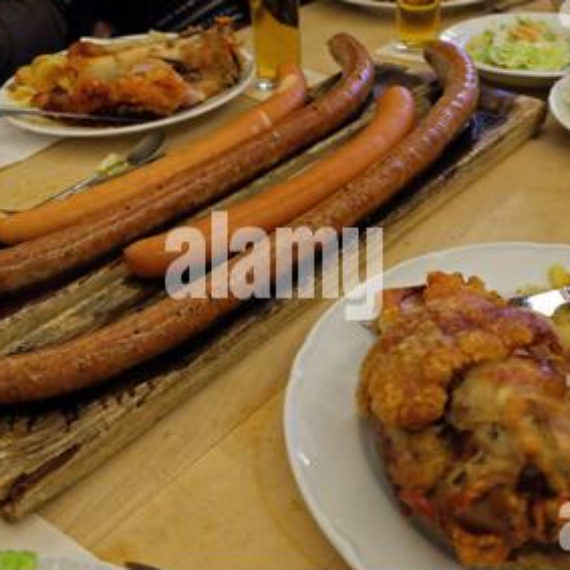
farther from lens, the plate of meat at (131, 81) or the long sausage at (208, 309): plate of meat
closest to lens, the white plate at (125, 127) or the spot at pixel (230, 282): spot at pixel (230, 282)
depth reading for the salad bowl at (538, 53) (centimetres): 111.4
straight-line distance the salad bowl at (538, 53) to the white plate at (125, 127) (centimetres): 45.0
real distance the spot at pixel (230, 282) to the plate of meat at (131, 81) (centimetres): 35.6
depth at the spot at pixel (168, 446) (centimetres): 74.5
